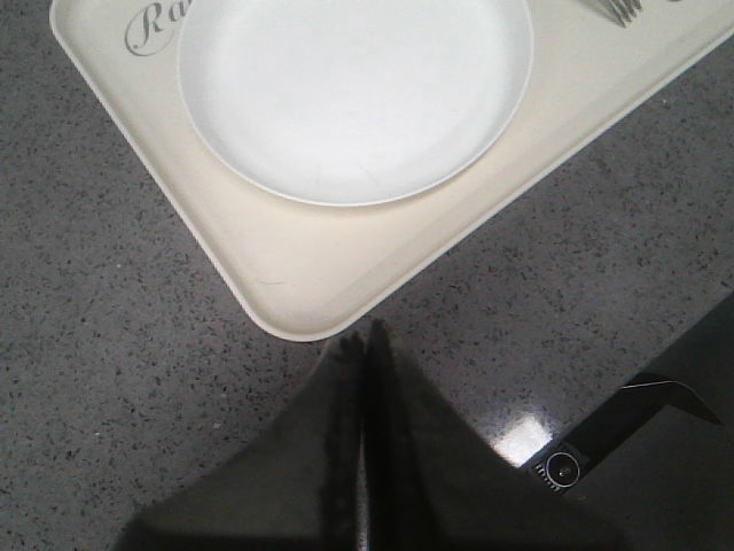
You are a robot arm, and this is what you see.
What's the camera depth reading for the spot at 586,94? Use millimeters. Number only. -> 299
What's the camera depth reading for the spot at 100,114? Use millimeters. Number only. -> 320
What's the camera depth reading for the spot at 654,74? Use millimeters. Number only. -> 300
